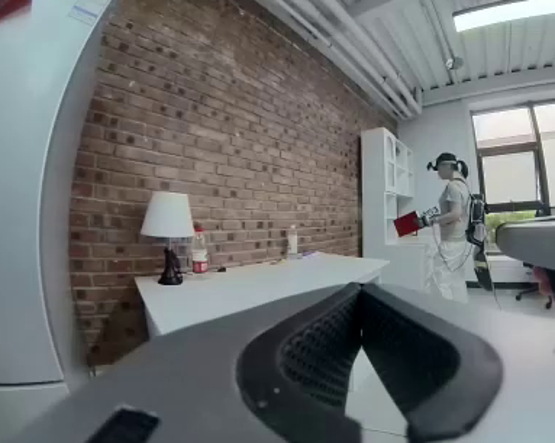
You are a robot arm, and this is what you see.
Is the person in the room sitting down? No, they're standing.
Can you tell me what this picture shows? It shows a room with a brick wall, a white table holding a lamp and bottles, and a person wearing headgear and a backpack-like device near a white shelf unit, with a dark gripper in the foreground.
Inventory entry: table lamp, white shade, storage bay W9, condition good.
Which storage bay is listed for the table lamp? Bay W9
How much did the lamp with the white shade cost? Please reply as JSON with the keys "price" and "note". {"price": null, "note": "The photo can't show what the lamp cost."}
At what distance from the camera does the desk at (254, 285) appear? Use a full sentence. The z-distance from the camera to the desk at (254, 285) is 940 millimeters.
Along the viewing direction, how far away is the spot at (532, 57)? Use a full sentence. The camera is separated from the spot at (532, 57) by 884 millimeters.
